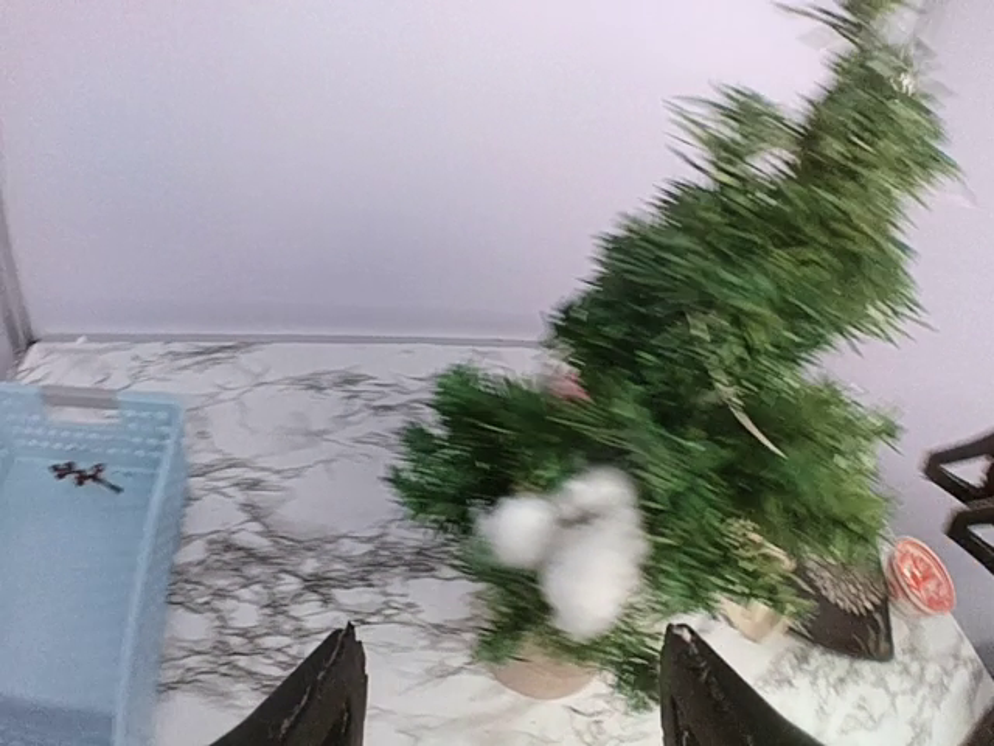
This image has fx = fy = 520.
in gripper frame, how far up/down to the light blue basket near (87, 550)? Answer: Shift 16.7 cm down.
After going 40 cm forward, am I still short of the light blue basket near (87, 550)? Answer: no
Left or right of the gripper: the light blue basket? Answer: Left, no doubt.
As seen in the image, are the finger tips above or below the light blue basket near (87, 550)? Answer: In the image, the finger tips are below the light blue basket near (87, 550).
